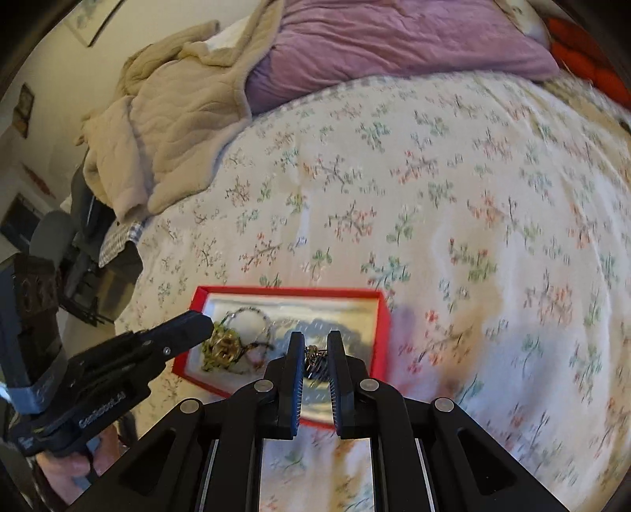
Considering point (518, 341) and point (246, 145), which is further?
point (246, 145)

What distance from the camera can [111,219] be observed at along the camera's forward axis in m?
0.806

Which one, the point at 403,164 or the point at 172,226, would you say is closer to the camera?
the point at 403,164

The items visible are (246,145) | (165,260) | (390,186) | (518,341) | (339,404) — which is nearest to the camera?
(339,404)

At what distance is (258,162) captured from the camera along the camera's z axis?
34.8cm

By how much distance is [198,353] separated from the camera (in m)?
0.202

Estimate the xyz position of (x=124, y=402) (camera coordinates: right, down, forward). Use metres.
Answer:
(-0.089, 0.058, 0.075)

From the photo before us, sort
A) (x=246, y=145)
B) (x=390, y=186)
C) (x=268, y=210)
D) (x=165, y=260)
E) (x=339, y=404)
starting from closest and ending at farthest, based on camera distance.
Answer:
(x=339, y=404) < (x=390, y=186) < (x=268, y=210) < (x=246, y=145) < (x=165, y=260)

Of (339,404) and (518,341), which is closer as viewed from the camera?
(339,404)

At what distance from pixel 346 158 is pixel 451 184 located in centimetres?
13.7

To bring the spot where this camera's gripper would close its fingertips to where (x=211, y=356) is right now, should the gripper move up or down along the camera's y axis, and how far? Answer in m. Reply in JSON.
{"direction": "down", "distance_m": 0.034}

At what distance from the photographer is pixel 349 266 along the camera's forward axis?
0.762 ft

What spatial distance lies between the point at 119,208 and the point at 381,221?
654mm

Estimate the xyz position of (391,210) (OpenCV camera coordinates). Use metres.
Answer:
(0.078, -0.070, 0.238)

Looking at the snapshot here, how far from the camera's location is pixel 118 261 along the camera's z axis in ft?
2.583

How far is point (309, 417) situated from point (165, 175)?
657 mm

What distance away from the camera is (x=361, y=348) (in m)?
0.155

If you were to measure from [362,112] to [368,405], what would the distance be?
0.361 m

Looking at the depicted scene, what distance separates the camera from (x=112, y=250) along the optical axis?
720 millimetres

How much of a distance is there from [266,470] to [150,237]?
58.5cm

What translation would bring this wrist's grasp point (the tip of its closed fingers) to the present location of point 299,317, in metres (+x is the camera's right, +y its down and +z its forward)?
(-0.015, -0.005, 0.056)

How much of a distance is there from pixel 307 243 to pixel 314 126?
0.649 ft

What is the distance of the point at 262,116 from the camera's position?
466 mm

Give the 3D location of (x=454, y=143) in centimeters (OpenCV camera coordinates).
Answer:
(17.1, -16.7, 23.4)

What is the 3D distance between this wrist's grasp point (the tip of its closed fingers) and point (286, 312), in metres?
0.067

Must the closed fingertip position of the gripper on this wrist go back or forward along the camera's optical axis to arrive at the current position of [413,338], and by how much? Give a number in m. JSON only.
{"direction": "forward", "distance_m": 0.051}

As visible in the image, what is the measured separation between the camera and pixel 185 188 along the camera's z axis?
41.6 cm
